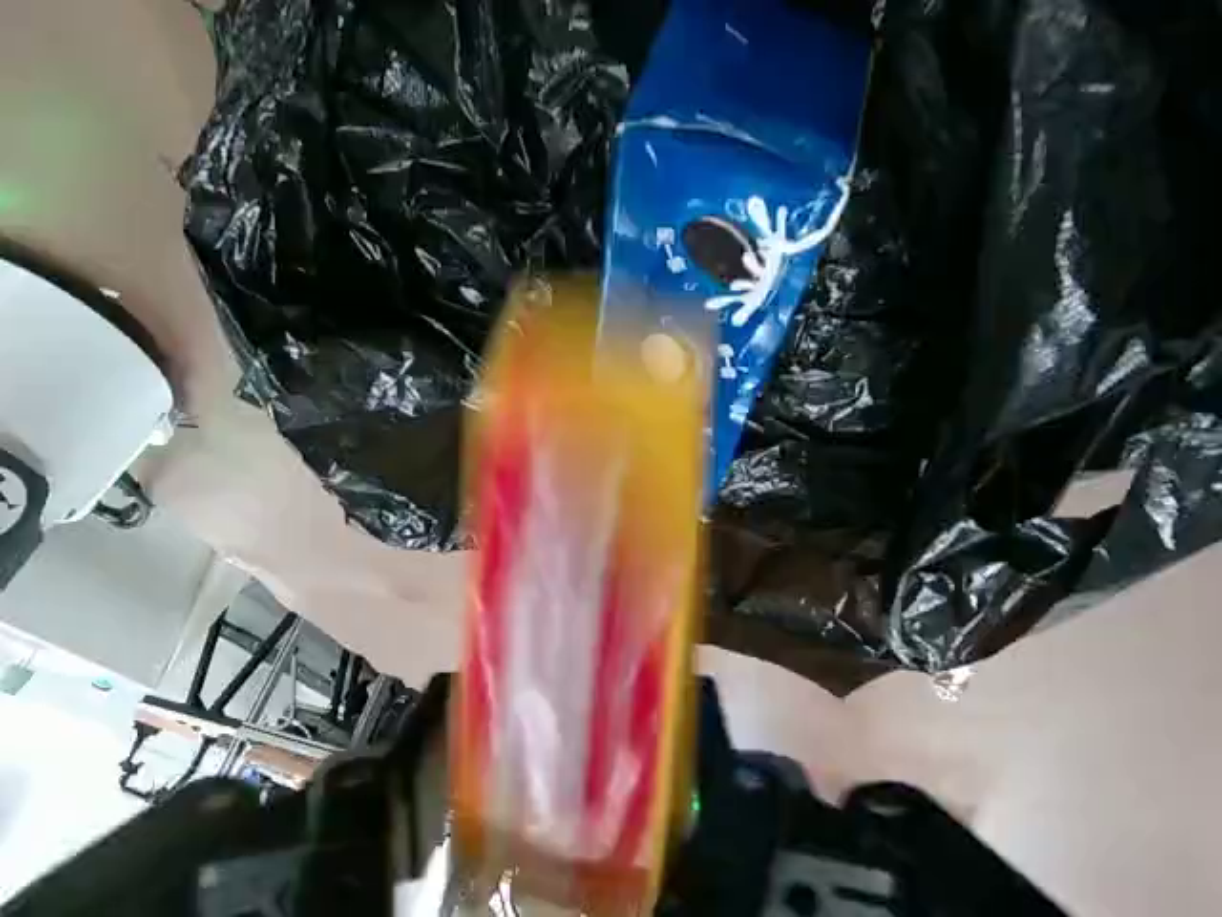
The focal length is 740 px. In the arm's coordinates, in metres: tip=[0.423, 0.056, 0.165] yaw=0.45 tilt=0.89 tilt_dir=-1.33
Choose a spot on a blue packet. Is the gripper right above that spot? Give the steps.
Blue packet: pixel (736, 148)
Going straight down, the gripper lands at: (679, 344)
Error right in the picture ≈ 0.009 m
Error up in the picture ≈ 0.059 m
Picture right, in the arm's axes = (cos(yaw), sin(yaw)) = (cos(0.45), sin(0.45)) = (0.900, 0.435)
Picture up, in the arm's axes = (-sin(yaw), cos(yaw)) = (-0.435, 0.900)
Move = error right · picture right + error up · picture up = 0.009 · (0.900, 0.435) + 0.059 · (-0.435, 0.900) = (-0.018, 0.057) m
Target = tip + move = (0.423, 0.056) + (-0.018, 0.057) = (0.405, 0.113) m
Length of the move = √((-0.018)² + 0.057²) = 0.060 m
Lined up (within 0.02 m)? 0.060 ≥ 0.02, so no
